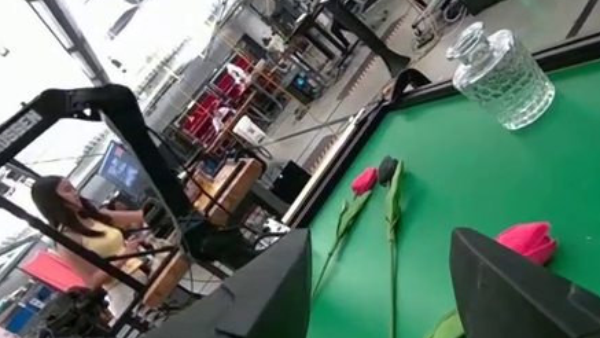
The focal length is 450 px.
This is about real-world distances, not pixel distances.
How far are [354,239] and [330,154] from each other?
35.6 centimetres

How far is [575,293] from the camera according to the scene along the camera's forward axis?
0.215 ft

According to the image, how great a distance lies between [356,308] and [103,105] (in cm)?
49.7

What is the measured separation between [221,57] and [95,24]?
1.215m

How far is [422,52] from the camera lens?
443.4 centimetres

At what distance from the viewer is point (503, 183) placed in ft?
1.310

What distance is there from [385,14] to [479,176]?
5368mm

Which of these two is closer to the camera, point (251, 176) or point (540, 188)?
point (540, 188)

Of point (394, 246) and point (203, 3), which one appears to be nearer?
point (394, 246)

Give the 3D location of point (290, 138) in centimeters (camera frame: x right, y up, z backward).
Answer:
(-9.4, 34.9, -509.7)

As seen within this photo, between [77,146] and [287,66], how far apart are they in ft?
7.409

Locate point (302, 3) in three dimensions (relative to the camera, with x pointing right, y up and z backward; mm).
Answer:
(43, 1822, -4938)

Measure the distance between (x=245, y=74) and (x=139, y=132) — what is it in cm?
433.3

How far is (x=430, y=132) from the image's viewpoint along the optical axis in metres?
0.611

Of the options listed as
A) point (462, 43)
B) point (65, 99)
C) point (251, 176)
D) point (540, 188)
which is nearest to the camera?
point (540, 188)

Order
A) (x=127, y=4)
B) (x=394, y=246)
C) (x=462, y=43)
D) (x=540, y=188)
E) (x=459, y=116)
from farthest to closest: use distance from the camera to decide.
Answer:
(x=127, y=4) > (x=459, y=116) > (x=394, y=246) > (x=462, y=43) > (x=540, y=188)

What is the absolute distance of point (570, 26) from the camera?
7.724ft

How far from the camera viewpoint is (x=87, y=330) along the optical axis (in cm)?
228.3

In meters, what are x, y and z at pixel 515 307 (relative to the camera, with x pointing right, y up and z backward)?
(0.038, -0.024, -0.074)

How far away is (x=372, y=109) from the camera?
0.864 meters

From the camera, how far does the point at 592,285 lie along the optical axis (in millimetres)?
258

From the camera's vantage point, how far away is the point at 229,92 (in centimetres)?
492.5

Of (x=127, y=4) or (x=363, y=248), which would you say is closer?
(x=363, y=248)
